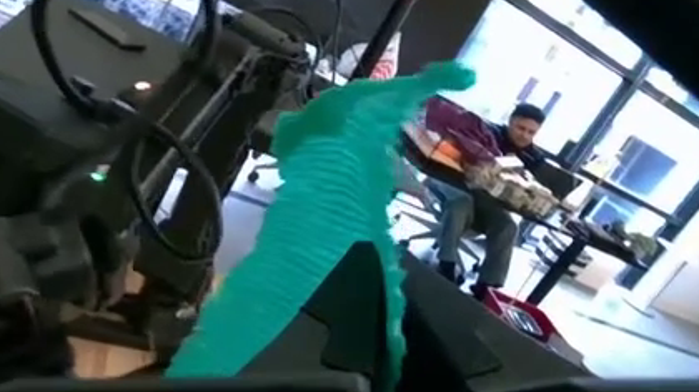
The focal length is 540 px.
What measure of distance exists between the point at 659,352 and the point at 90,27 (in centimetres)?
436.8

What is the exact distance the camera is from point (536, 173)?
9.224ft

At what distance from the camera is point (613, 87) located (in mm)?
3844

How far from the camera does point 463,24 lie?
3.441 metres

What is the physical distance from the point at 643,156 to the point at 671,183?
1.210ft

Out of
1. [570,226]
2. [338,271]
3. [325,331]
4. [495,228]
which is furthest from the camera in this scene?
[495,228]

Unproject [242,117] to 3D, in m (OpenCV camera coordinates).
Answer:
(-0.101, -0.075, 0.500)

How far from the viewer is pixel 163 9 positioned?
2.918 metres

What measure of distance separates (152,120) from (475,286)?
3.083 m

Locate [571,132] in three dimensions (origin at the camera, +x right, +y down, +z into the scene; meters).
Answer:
(1.610, -0.471, 3.953)

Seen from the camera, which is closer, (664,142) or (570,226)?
(570,226)

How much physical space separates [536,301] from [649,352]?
4.139 feet

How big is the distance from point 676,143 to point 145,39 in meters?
4.134

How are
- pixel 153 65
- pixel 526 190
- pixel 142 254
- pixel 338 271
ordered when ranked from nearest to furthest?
pixel 338 271, pixel 142 254, pixel 153 65, pixel 526 190

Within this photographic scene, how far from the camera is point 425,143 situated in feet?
7.598

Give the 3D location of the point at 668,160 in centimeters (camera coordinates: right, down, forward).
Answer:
(241.4, -27.7, 414.8)

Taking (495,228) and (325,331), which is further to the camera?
(495,228)

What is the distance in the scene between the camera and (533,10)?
3.518 metres

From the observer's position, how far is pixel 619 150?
4067 millimetres

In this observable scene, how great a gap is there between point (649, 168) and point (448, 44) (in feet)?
6.379

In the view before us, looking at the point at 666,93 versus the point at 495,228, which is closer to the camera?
the point at 495,228

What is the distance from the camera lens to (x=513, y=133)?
3.117 metres

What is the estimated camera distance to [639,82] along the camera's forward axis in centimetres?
385.3
